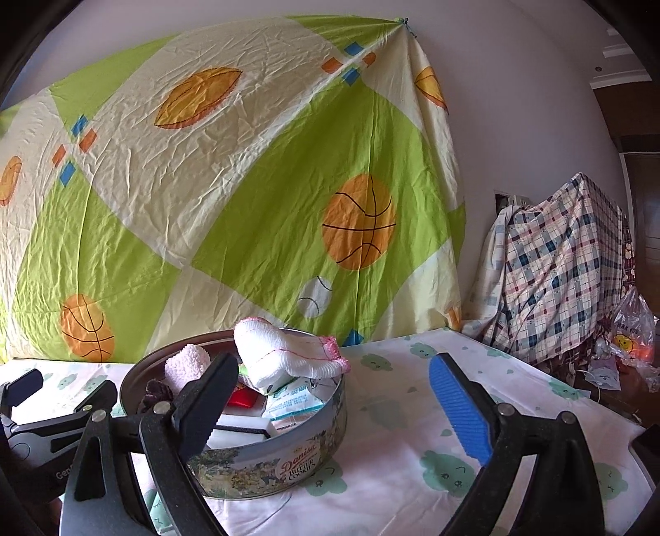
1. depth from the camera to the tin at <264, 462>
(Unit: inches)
5.7 inches
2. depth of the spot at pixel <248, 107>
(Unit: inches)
12.7 inches
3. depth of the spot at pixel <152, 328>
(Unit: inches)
14.0 inches
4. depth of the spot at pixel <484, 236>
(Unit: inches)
20.6 inches
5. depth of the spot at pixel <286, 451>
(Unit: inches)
6.1 inches
